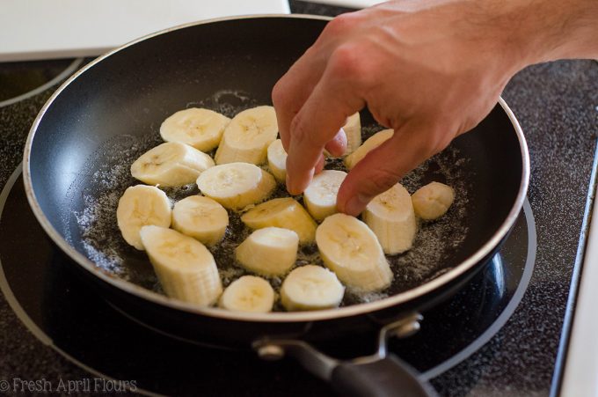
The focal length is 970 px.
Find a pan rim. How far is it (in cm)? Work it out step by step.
Location: (266, 317)
Endpoints: (26, 190), (494, 246)
Span in the image = sqrt((494 - 26)^2 + (246 - 190)^2) = 471 px
Real span ≈ 21.3 cm
Depth = focal length * real span / span in the image = 970 * 21.3 / 471 = 43.9 cm
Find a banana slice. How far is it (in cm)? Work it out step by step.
Location: (171, 165)
Endpoints: (131, 169), (213, 160)
Span in the image = sqrt((213 - 131)^2 + (169 - 160)^2) = 82 px
Real span ≈ 4.9 cm
Depth = focal length * real span / span in the image = 970 * 4.9 / 82 = 58.0 cm
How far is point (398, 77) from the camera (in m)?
0.458
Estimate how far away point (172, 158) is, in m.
0.575
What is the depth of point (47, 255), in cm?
53.2
